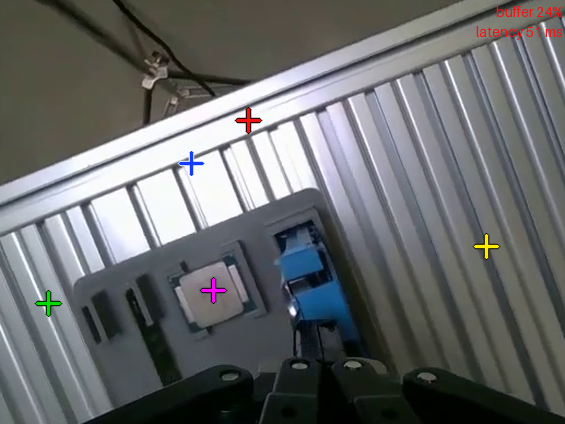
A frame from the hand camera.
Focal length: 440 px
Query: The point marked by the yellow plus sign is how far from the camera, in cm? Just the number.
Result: 33.4
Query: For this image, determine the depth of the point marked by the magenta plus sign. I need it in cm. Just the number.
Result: 31.6
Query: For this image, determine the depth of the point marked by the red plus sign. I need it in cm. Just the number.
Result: 33.1
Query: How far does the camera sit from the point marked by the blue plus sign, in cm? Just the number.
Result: 33.3
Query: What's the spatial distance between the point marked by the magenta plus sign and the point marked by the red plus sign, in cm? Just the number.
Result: 13.0
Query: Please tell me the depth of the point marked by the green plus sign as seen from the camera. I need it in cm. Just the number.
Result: 34.0
